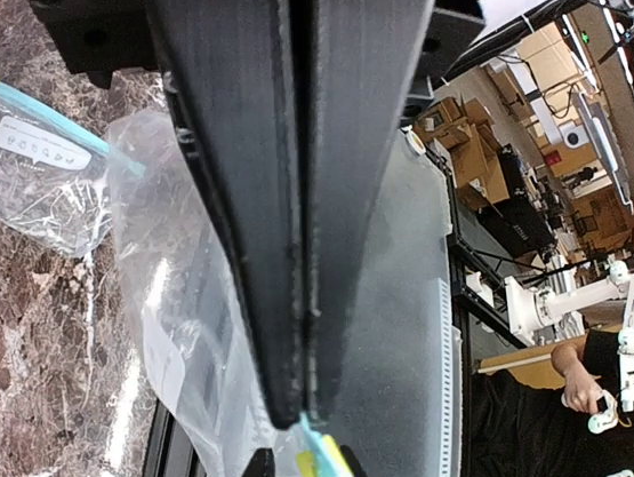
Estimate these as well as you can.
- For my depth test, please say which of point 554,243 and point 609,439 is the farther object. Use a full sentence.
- In this photo, of point 554,243 and point 609,439, the more distant one is point 554,243.
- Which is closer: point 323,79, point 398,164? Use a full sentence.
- Weighing point 323,79 against point 398,164 for camera distance, the nearer is point 323,79.
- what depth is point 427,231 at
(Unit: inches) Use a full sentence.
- Point 427,231 sits 29 inches from the camera.
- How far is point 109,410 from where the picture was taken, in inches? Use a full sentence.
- In camera coordinates, point 109,410 has a depth of 10 inches.
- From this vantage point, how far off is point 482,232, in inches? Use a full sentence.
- Looking through the camera, point 482,232 is about 133 inches away.
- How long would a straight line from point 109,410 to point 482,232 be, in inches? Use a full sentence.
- The distance of point 109,410 from point 482,232 is about 140 inches.
